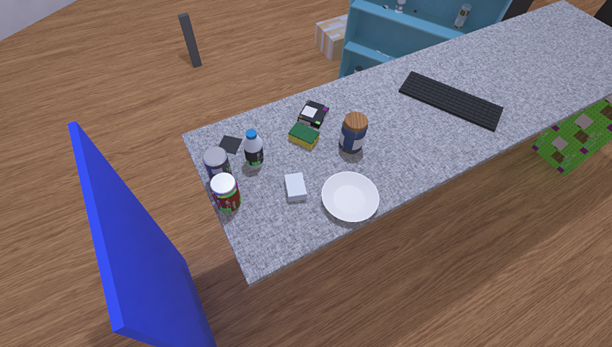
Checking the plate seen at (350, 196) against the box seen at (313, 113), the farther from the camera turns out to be the box.
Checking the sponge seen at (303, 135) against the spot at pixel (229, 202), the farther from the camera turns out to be the sponge seen at (303, 135).
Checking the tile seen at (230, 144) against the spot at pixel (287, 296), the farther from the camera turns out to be the spot at pixel (287, 296).
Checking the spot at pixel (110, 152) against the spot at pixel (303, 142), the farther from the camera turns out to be the spot at pixel (110, 152).
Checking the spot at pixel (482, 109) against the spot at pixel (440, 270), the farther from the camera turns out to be the spot at pixel (440, 270).
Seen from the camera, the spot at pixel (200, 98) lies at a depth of 2455 mm.
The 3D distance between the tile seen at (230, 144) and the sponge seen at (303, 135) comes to 236 mm.
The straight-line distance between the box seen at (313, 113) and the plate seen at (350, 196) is 330 mm.
